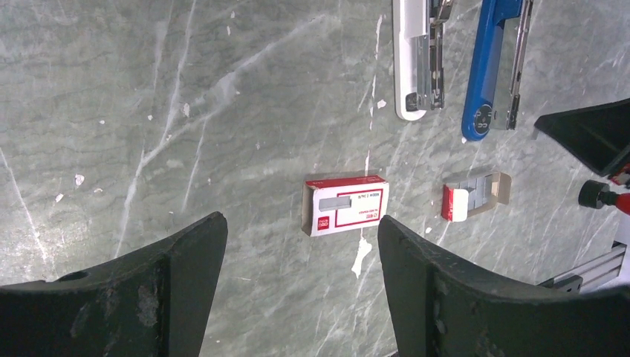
Q1. How far is the blue stapler at (486, 117) away from the box at (344, 202)?
A1. 17.3cm

Q2. Edge to edge, how wide is the box at (344, 202)?
A2. 4.1cm

Q3. quick check: the blue stapler at (486, 117) or the box at (344, 202) closer to cam?
A3. the box

Q4. Measure the box at (344, 202) for me, longest side.
A4. 6.9cm

